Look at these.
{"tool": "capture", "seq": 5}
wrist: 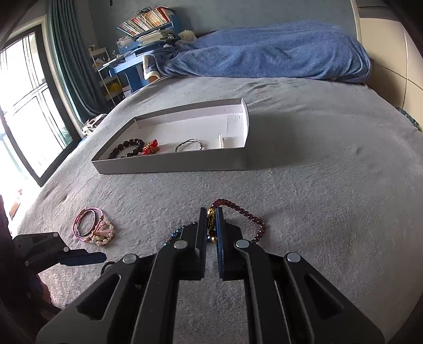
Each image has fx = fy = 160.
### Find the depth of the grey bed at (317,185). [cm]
17.1 centimeters.

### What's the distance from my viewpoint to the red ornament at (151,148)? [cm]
28.6 centimeters.

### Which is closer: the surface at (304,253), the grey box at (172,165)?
The surface at (304,253).

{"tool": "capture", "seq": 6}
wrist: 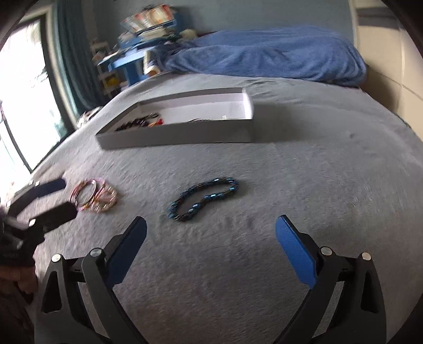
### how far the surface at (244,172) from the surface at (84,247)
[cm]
20.4 centimeters.

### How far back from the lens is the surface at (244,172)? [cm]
18.4 centimeters.

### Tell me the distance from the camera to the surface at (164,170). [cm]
20.6 centimeters.

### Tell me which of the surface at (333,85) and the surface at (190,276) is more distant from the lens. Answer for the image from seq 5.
The surface at (333,85).

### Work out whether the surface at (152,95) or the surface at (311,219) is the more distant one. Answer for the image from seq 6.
The surface at (152,95).

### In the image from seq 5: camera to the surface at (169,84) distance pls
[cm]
80.0 centimeters.

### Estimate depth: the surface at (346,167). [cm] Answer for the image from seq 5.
17.8 centimeters.

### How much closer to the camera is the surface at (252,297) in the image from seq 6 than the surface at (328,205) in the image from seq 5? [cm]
6.0 centimeters.

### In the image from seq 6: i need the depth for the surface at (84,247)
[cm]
12.6 centimeters.

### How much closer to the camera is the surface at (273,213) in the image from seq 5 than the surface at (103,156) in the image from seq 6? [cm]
10.4 centimeters.

